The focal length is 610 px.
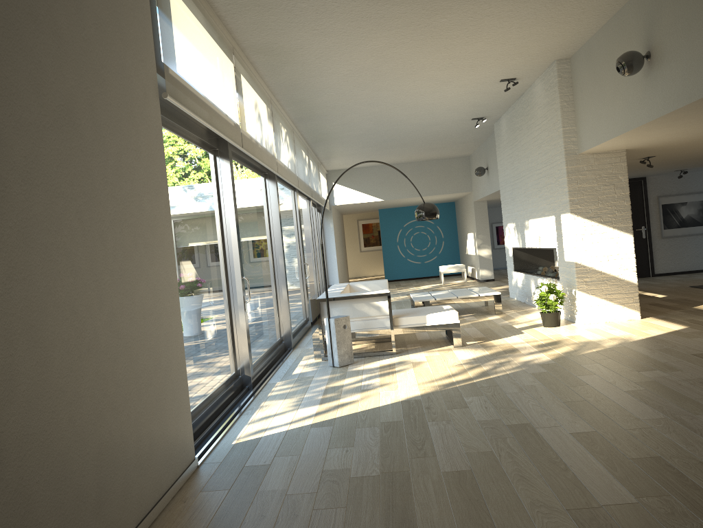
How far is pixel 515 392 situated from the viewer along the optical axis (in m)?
4.32

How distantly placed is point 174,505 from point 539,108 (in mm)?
6648

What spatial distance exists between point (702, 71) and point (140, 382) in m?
4.18

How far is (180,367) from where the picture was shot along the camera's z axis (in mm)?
3296

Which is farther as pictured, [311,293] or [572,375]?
[311,293]

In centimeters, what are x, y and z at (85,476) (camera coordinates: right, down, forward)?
(-96, 79, 220)

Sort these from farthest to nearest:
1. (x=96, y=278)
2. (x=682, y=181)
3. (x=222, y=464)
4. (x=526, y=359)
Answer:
1. (x=682, y=181)
2. (x=526, y=359)
3. (x=222, y=464)
4. (x=96, y=278)

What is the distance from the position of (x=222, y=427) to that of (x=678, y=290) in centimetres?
791

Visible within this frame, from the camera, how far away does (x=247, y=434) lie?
3.95 meters

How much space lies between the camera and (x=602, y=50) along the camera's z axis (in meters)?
6.01

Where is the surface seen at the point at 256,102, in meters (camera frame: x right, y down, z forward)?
(-0.97, -1.57, 6.24)

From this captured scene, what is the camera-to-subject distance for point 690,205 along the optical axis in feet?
38.8

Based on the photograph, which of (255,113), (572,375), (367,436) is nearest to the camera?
(367,436)

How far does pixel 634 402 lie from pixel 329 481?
206 cm

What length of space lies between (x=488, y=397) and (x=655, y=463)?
149 cm

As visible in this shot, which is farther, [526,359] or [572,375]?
[526,359]

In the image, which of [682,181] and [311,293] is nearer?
[311,293]

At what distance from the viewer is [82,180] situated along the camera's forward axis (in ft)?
7.85

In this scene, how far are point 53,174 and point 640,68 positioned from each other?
462 centimetres

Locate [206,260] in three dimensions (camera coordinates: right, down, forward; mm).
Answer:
(-1138, 37, 4772)

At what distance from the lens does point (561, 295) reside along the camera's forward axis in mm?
6991

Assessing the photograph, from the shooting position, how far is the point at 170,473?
3012 mm

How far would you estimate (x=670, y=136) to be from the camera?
20.4 ft
